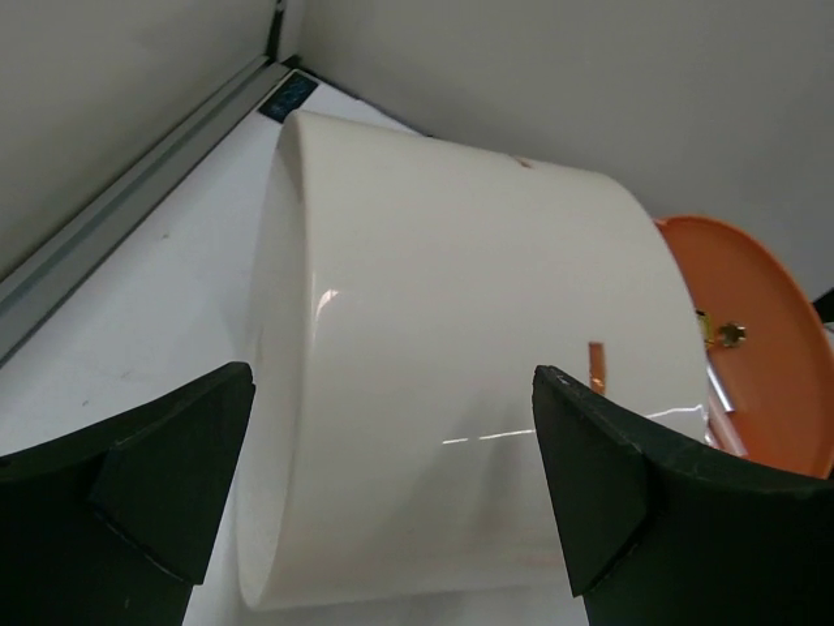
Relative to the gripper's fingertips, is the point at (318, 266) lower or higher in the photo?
The point at (318, 266) is higher in the photo.
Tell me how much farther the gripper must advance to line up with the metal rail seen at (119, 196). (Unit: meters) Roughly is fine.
I'd say 0.28 meters.
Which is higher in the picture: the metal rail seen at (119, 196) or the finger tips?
In the picture, the metal rail seen at (119, 196) appears higher than the finger tips.
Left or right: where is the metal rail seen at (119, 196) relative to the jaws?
Left for the metal rail seen at (119, 196).
